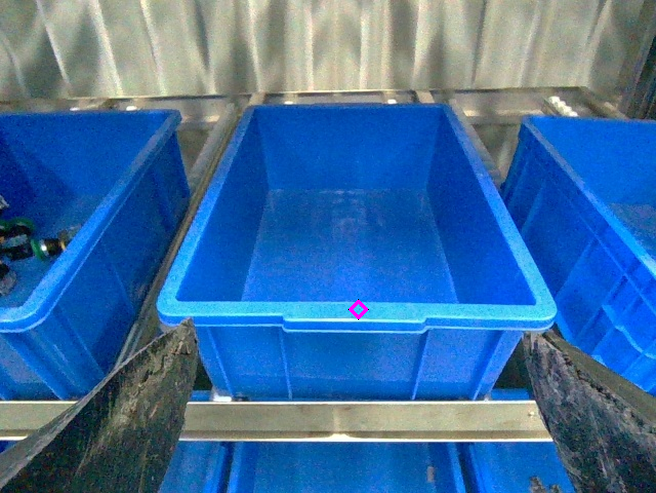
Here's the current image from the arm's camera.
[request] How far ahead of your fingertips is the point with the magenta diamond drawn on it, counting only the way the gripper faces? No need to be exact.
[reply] Approximately 20 centimetres
